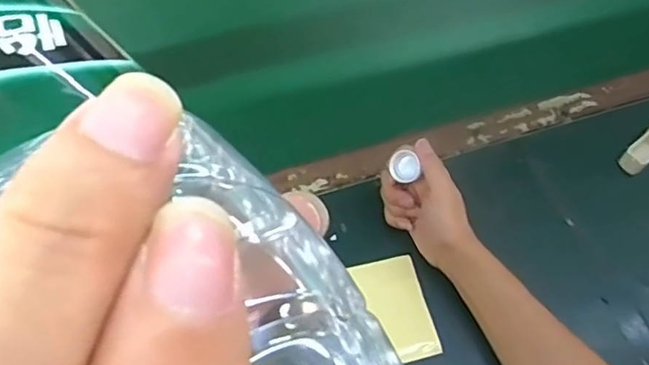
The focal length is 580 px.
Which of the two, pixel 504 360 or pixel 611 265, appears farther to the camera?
pixel 611 265

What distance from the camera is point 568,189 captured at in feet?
2.176

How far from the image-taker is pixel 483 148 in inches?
27.21

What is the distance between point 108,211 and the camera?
7.0 centimetres

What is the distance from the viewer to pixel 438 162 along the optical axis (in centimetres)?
57.5

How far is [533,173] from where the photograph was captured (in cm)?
67.2

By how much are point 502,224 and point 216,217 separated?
2.089ft

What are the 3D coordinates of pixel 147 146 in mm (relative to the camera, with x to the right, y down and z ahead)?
(-24, -5, 79)

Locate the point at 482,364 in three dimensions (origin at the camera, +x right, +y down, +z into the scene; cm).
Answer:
(15.6, 17.9, 57.2)

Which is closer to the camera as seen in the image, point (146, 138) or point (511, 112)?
point (146, 138)

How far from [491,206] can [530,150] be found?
80mm

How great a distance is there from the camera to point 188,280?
0.232 feet

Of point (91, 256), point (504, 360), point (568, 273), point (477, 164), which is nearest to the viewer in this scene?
point (91, 256)

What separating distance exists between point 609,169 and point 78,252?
71.1 cm

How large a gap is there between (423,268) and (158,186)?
555 millimetres

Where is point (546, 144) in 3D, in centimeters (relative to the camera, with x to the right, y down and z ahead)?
(25.9, -4.4, 66.7)

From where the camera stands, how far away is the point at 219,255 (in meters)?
0.074

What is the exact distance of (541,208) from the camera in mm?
664

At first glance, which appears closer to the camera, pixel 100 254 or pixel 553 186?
pixel 100 254

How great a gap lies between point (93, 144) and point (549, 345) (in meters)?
0.525

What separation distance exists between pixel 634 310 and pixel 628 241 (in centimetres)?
8.2

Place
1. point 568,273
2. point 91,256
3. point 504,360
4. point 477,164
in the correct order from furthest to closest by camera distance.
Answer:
point 477,164, point 568,273, point 504,360, point 91,256

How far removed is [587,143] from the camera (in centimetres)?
67.3
